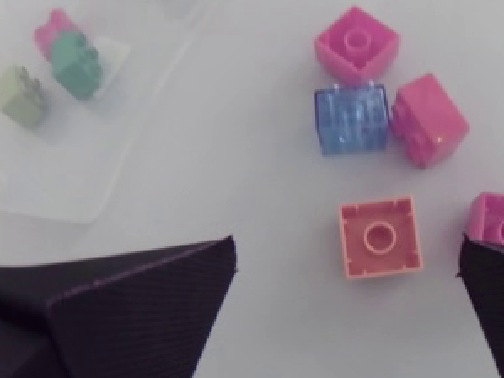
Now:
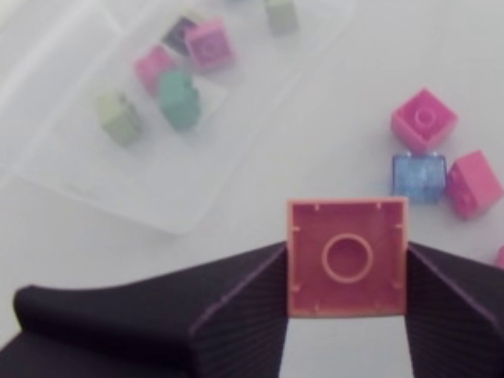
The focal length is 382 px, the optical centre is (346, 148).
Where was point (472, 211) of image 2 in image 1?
[430, 155]
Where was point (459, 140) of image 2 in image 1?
[405, 70]
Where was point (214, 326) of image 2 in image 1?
on the gripper
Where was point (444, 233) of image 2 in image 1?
[397, 185]
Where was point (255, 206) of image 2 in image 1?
[166, 175]
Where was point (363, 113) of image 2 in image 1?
[286, 50]
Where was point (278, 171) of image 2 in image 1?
[190, 129]
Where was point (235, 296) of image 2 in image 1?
on the gripper
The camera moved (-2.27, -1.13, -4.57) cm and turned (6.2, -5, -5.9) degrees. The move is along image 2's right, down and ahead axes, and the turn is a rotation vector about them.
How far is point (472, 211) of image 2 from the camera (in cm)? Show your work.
Match in image 1: (430, 155)
Lens distortion: too large to triangulate
Depth by eye ≈ 21.1 cm
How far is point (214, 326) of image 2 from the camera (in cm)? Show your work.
Match in image 1: it moves with the camera, so can't triangulate
Depth by eye ≈ 4.9 cm
